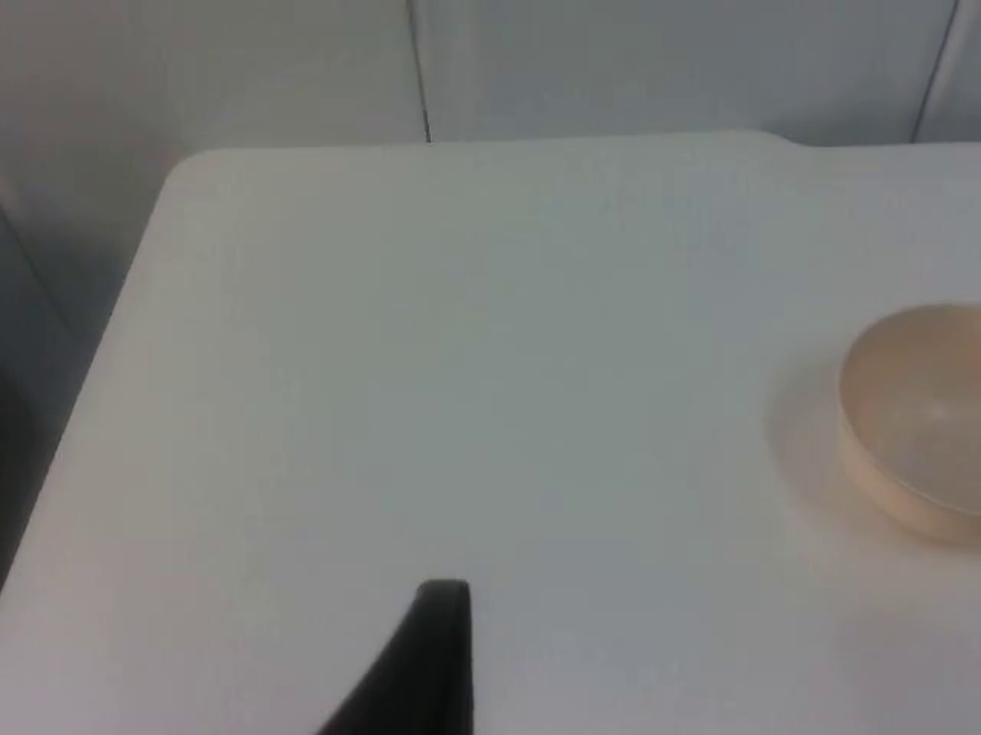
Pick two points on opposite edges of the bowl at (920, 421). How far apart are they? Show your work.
Physical size: about 12.7 cm
Opposite edges: (908, 308), (908, 529)
Size in the image = 529 - 308 = 221 px
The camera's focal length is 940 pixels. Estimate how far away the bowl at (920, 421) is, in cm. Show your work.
Distance from the camera = focal length * physical size / size in the image = 940 * 12.7 / 221 = 54.0 cm
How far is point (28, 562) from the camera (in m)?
0.542
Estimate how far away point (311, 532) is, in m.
0.543
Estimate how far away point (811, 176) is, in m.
0.725
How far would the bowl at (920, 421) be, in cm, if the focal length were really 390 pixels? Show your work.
Distance from the camera = focal length * physical size / size in the image = 390 * 12.7 / 221 = 22.4 cm
